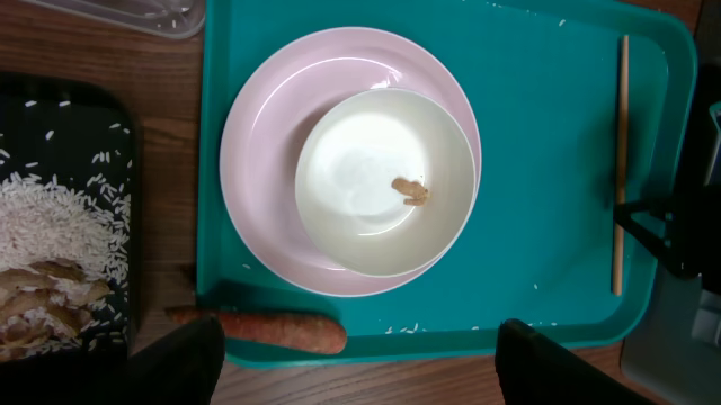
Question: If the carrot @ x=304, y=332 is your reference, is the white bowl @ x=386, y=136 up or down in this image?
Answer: up

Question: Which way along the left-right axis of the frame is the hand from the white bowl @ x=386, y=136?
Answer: left

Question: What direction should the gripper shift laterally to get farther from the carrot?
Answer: right

